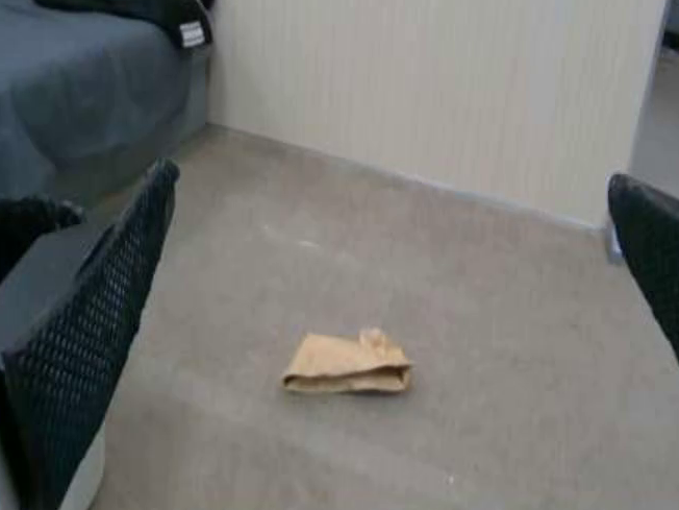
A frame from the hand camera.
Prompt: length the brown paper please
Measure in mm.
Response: Looks like 187 mm.

